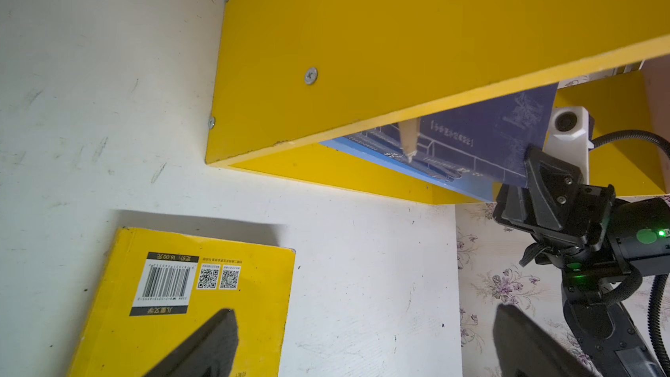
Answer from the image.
Q: After applying np.flipud to the image, which would appear lower, the yellow book seen at (174,277) or the navy blue book seen at (475,140)?
A: The navy blue book
Q: Sweeping the yellow book seen at (174,277) away from the navy blue book seen at (475,140) means moving it which way in the image, left or right?
A: Left
Q: Would it be wrong to say the gripper is to the left of the navy blue book seen at (475,140) in the wrist camera image?
A: No
Q: If the yellow book seen at (174,277) were moved across to the opposite side of the gripper, which way would it go in the image, left or right?
A: Right
Q: If each object's y is its pixel distance from the top edge of the image, which is nearer zero, the navy blue book seen at (475,140) or the yellow book seen at (174,277)?
A: The navy blue book
